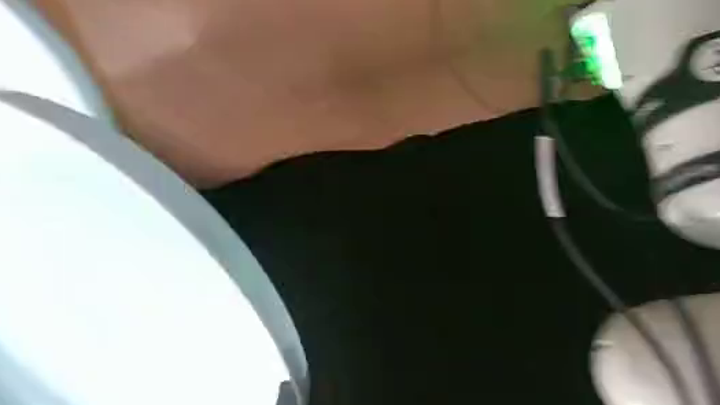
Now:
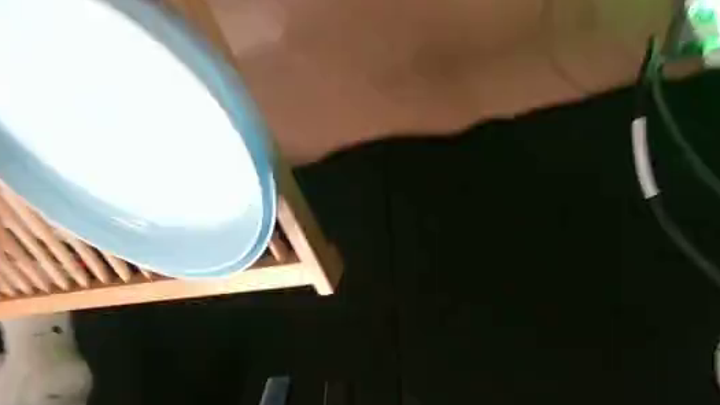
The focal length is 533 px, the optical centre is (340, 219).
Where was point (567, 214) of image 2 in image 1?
[480, 227]
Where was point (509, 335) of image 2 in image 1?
[425, 345]
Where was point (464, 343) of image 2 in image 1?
[382, 354]
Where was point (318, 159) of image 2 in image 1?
[252, 172]
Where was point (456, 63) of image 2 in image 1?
[368, 77]
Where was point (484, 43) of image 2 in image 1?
[392, 58]
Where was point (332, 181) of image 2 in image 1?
[262, 195]
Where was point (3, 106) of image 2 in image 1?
out of view
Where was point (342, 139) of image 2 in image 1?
[269, 152]
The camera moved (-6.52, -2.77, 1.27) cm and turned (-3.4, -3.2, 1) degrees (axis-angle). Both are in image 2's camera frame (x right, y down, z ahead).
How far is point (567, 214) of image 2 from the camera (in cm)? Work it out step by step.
Match in image 1: (480, 227)
Lens distortion: small
Without the rotation = (480, 227) rotated by (3.4, 3.2, -1) degrees = (512, 192)
Parallax in x = 512 - 567 = -55 px
Pixels from centre = 512 - 340 = 172 px
Depth = (focal length * move right - pixels from centre * move ahead) / parallax = (533 * (-6.52) - 172 * 1.27) / (-55) = (-3475.16 - 218.44) / (-55) = -3693.6 / (-55) = 67.2 cm
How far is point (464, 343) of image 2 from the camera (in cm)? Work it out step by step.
Match in image 1: (382, 354)
Lens distortion: small
Without the rotation = (382, 354) rotated by (3.4, 3.2, -1) degrees = (413, 321)
Parallax in x = 413 - 464 = -51 px
Pixels from centre = 413 - 340 = 73 px
Depth = (focal length * move right - pixels from centre * move ahead) / parallax = (533 * (-6.52) - 73 * 1.27) / (-51) = (-3475.16 - 92.71) / (-51) = -3567.87 / (-51) = 70.0 cm
